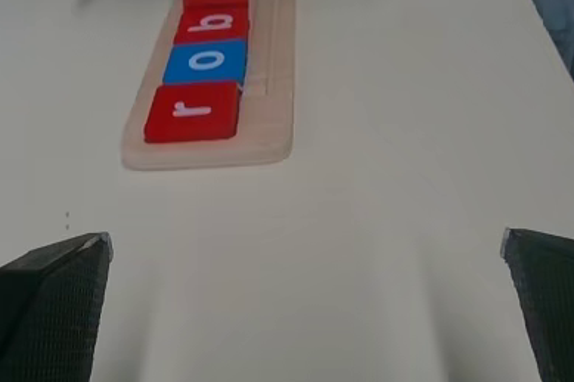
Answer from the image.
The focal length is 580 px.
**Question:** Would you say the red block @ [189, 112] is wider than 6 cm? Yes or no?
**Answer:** No.

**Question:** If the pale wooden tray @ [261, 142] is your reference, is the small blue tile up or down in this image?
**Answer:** Up.

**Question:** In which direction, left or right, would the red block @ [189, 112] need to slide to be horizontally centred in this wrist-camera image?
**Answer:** Right.

